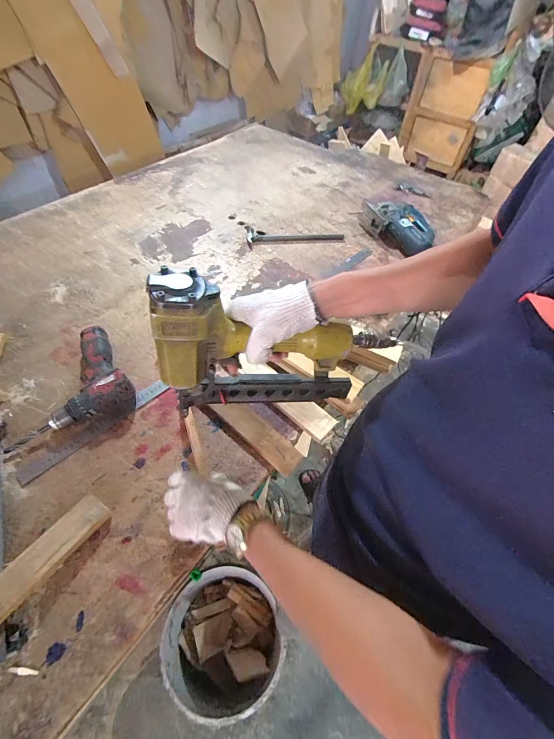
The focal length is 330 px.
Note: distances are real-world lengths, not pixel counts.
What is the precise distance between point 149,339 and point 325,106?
2204mm

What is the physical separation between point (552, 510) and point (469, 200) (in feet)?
4.214

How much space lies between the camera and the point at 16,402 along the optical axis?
2.073 feet

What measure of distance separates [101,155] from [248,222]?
109.2cm

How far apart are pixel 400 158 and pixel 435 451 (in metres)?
2.295

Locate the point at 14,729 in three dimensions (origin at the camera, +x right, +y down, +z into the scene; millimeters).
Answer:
(-302, 415, 387)

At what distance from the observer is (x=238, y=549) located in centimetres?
39.1

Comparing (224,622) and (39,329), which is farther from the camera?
(224,622)

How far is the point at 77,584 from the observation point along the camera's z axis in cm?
47.2

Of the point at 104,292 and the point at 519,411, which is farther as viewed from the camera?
the point at 104,292

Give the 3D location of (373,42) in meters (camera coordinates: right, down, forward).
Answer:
(0.566, -1.917, 1.914)

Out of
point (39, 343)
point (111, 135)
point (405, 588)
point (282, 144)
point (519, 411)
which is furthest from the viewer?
point (111, 135)

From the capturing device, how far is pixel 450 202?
1.115 m

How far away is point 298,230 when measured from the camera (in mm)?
1000

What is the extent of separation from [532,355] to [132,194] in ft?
4.066

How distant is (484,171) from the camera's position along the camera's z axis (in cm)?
219.7

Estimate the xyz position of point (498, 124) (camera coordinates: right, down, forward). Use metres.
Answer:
(1.311, -1.449, 1.937)

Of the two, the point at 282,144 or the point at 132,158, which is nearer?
the point at 282,144

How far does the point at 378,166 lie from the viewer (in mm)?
1225

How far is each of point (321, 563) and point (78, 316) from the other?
2.427 ft

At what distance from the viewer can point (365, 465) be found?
13.87 inches

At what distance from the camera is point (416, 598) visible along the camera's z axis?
0.976ft

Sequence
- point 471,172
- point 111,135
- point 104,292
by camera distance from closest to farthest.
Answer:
point 104,292 → point 111,135 → point 471,172
